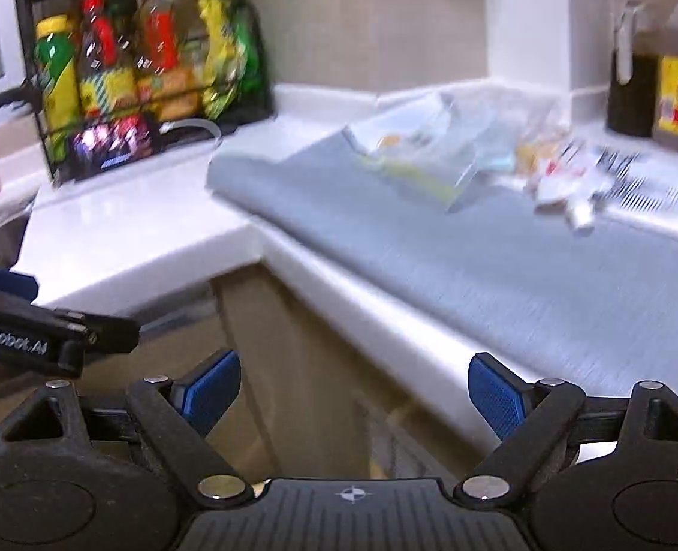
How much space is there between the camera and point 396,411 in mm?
324

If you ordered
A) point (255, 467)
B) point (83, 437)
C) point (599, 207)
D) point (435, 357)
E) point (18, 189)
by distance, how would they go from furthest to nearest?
point (18, 189)
point (255, 467)
point (599, 207)
point (435, 357)
point (83, 437)

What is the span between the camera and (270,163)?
1.387 feet

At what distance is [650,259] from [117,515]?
0.301 meters

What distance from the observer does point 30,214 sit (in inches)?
20.68

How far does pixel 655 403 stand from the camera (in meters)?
0.075

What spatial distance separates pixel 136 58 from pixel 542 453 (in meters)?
0.790

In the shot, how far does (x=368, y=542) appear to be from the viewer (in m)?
0.048

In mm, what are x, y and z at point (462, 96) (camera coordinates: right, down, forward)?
(179, -259, 601)

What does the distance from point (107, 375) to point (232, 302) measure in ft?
0.463

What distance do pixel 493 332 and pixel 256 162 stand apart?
29.7cm

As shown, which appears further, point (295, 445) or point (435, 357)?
point (295, 445)

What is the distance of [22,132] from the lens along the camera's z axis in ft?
2.294

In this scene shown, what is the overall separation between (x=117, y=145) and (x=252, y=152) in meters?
0.242

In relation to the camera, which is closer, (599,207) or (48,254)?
(599,207)

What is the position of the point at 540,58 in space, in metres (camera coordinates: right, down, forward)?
(0.287, -0.308, 0.542)

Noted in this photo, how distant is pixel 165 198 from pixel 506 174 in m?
0.364

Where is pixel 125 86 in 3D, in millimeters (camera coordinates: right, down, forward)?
(-354, -303, 632)

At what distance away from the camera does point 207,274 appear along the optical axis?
1.254 ft

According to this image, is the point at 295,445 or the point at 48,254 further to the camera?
the point at 295,445

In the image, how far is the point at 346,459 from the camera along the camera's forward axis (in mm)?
499

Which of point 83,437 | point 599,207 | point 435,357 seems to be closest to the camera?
point 83,437

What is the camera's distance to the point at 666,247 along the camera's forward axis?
0.810 ft
